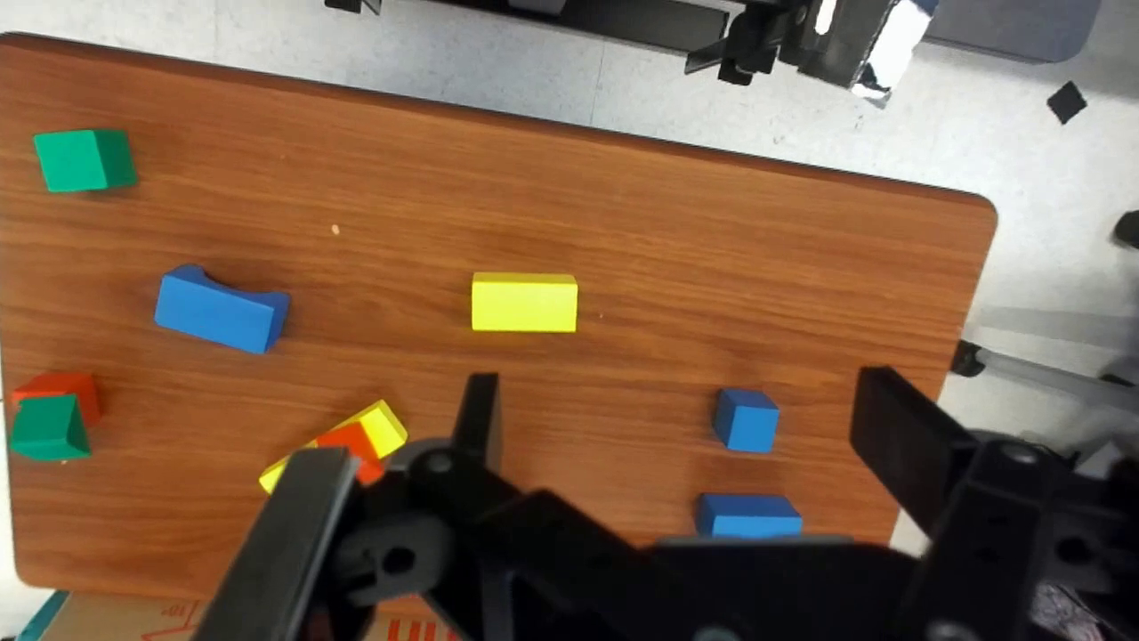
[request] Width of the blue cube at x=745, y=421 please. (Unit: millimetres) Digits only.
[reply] 39
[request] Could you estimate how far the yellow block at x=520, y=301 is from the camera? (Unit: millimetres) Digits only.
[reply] 348
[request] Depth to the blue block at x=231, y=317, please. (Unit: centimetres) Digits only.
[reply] 36.6
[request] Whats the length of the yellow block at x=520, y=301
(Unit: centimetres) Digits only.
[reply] 5.6
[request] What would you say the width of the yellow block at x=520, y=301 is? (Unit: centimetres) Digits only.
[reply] 3.1
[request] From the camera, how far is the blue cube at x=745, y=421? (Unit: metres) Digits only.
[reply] 0.397
